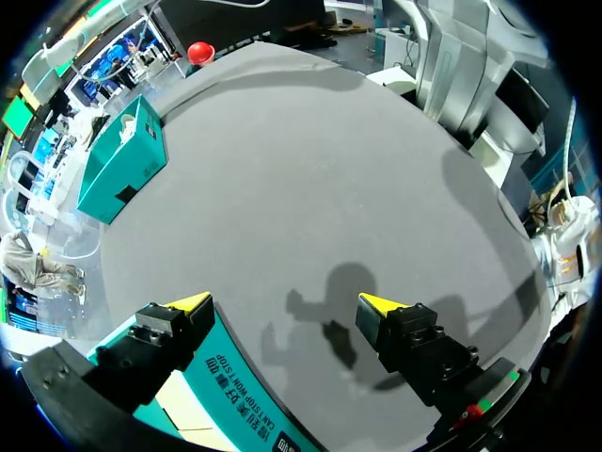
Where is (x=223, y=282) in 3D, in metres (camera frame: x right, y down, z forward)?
(-0.118, 0.095, 0.306)

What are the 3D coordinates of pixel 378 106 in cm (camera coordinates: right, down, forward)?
(20.1, -28.3, 38.4)

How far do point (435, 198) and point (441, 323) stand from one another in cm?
21.5

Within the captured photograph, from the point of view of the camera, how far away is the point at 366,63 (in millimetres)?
1514

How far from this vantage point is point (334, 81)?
443mm

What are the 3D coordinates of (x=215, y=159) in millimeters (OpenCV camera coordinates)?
(-176, -147, 406)

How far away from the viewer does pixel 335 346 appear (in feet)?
0.81

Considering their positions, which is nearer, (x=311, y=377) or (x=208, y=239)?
(x=311, y=377)

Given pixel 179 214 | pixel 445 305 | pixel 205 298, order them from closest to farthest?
1. pixel 205 298
2. pixel 445 305
3. pixel 179 214

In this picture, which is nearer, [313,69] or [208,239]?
[208,239]

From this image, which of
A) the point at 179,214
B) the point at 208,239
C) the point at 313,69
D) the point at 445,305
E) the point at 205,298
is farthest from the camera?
the point at 313,69

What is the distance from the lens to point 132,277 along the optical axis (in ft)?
1.13

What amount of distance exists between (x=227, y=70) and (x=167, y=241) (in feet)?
2.35

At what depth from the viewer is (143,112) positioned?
0.41 m

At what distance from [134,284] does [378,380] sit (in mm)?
526

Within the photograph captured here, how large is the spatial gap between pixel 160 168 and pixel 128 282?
1.025ft

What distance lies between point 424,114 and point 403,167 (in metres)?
0.21

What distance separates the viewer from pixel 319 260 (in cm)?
29.4

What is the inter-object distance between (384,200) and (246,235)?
9.36 inches

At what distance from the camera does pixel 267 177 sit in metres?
0.36

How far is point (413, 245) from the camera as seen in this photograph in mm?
273

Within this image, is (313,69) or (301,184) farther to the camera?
(313,69)

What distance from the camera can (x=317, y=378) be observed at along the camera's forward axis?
231mm
